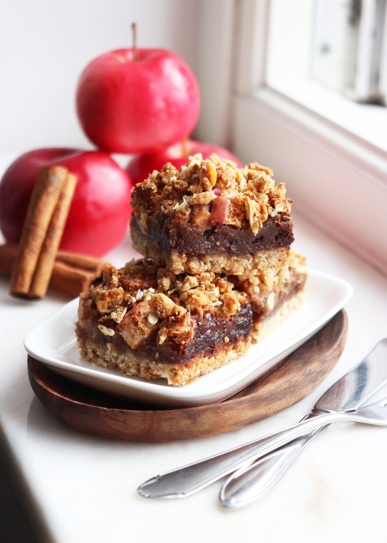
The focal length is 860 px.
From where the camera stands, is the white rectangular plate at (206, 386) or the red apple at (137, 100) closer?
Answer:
white rectangular plate
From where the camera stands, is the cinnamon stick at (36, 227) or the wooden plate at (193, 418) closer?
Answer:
wooden plate
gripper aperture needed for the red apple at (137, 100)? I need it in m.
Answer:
0.07
